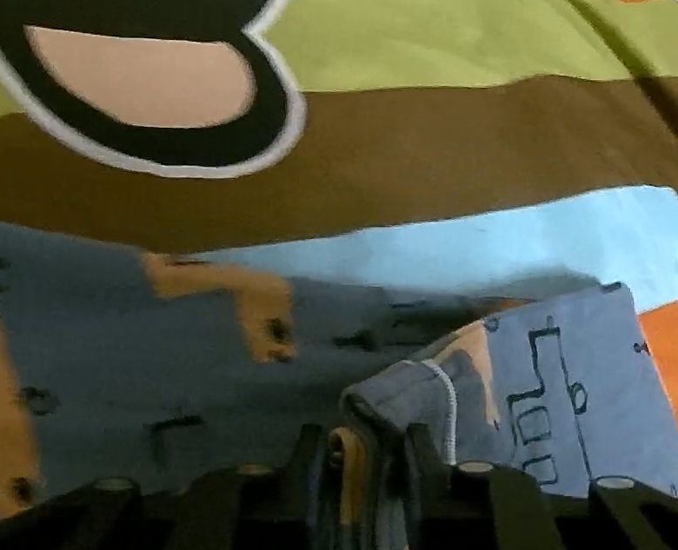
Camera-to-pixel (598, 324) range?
Somewhere near 20.7 cm.

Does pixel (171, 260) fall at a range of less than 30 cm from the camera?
yes

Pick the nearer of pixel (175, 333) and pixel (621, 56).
Pixel (175, 333) sits closer.

